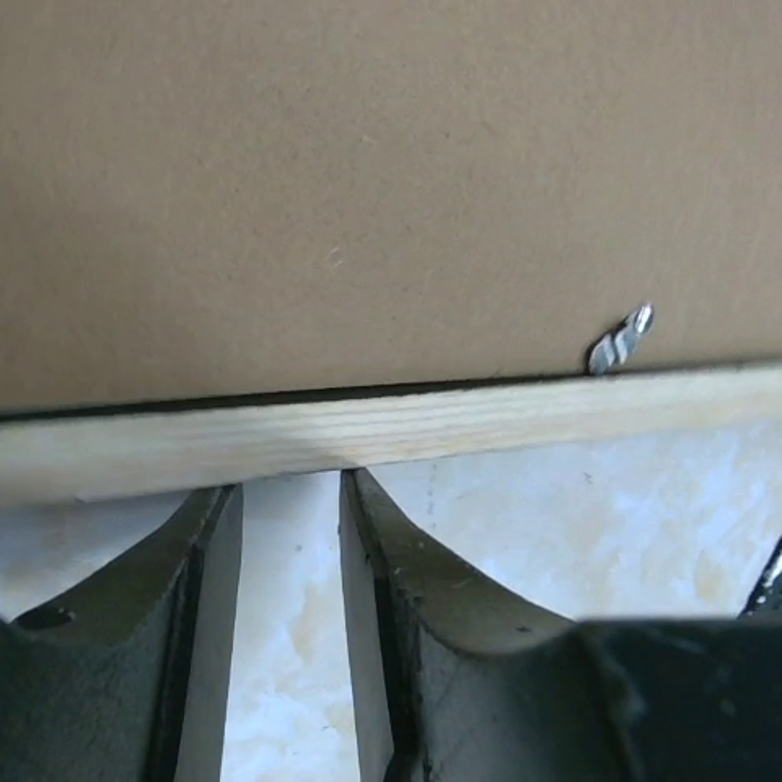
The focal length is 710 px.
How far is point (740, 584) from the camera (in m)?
0.25
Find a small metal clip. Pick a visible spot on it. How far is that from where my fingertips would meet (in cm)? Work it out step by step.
Where the fingertips would meet: pixel (288, 482), depth ≈ 14.9 cm
Small metal clip: pixel (615, 349), depth ≈ 18.2 cm
Ahead = object depth - fingertip depth = 18.2 - 14.9 = 3.3 cm
Right of the fingertips ≈ 8.5 cm
Down from the fingertips ≈ -3.0 cm
Straight-line distance = √(ahead² + right² + down²) = √(3.3² + 8.5² + (-3.0)²) = 9.6 cm
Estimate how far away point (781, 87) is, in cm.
17.6
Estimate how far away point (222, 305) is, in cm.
13.7
